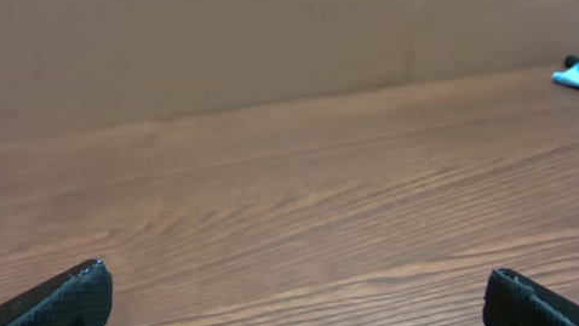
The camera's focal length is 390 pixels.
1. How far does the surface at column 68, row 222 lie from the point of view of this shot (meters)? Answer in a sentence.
Seen from the camera, the surface at column 68, row 222 lies at a depth of 0.405 m.
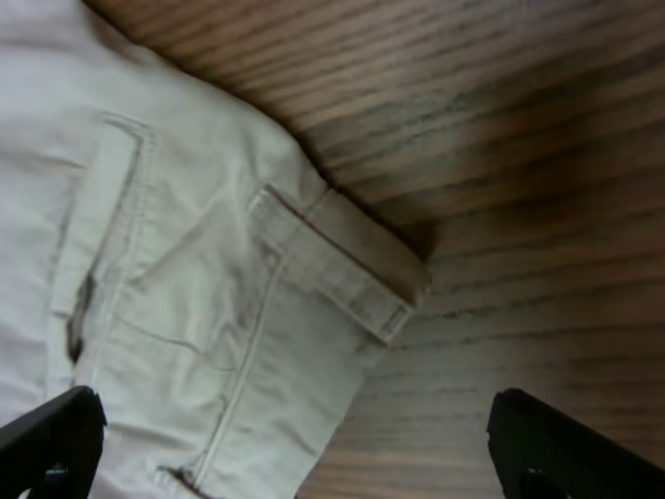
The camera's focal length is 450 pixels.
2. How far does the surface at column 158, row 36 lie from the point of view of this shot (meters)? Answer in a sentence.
Seen from the camera, the surface at column 158, row 36 lies at a depth of 0.139 m.
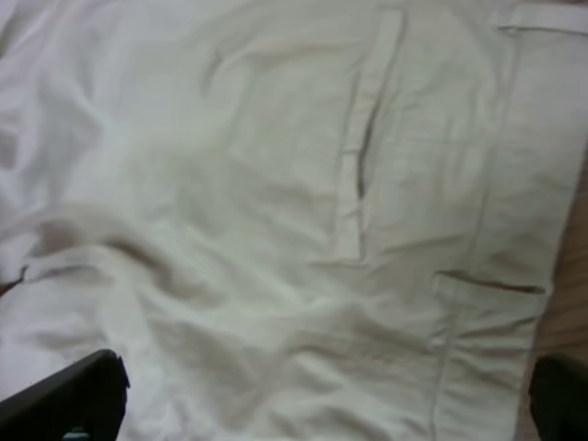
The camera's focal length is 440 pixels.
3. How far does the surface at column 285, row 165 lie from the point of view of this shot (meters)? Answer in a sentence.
Seen from the camera, the surface at column 285, row 165 lies at a depth of 0.275 m.
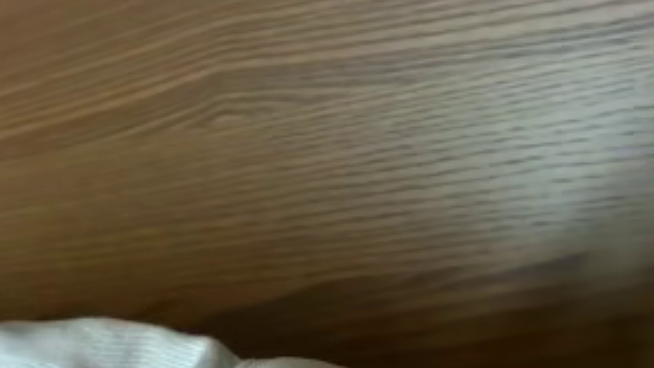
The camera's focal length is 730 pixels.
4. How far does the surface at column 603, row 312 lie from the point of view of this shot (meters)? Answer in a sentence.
Seen from the camera, the surface at column 603, row 312 lies at a depth of 0.286 m.
